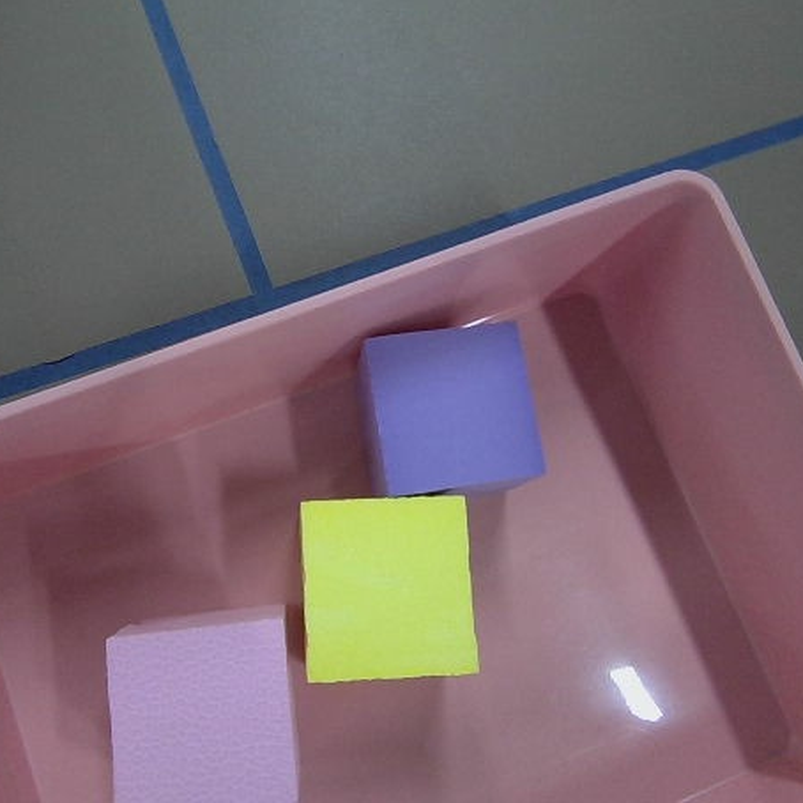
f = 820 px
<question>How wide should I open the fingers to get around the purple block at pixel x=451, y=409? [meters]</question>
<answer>0.063</answer>
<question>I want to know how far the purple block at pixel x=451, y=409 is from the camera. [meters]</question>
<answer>0.307</answer>
